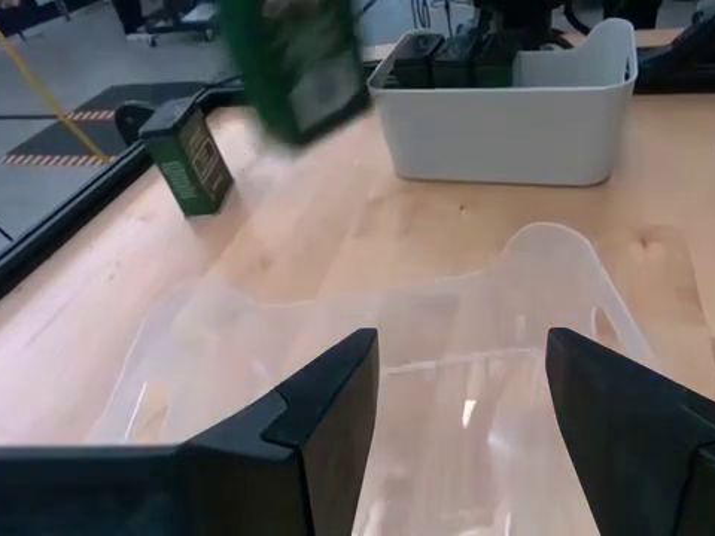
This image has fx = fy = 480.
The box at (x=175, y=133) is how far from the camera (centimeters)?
36.4

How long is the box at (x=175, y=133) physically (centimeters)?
8.9

